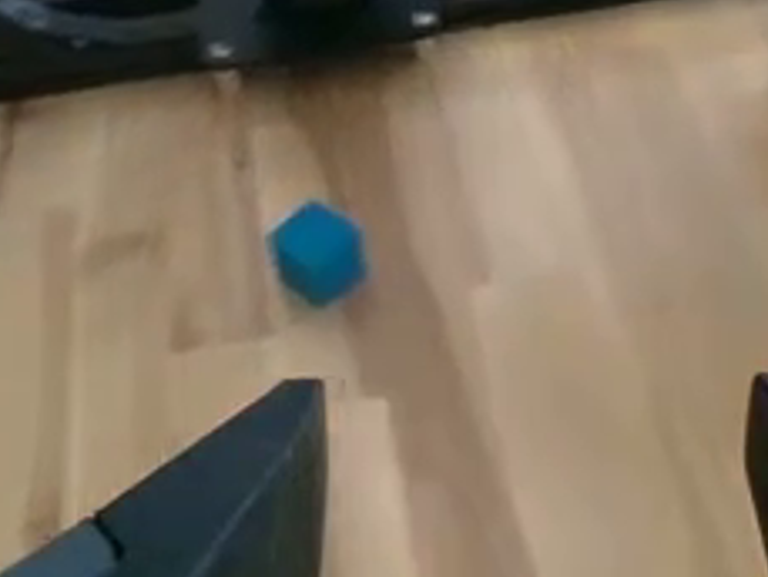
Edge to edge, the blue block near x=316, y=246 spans 42 mm.
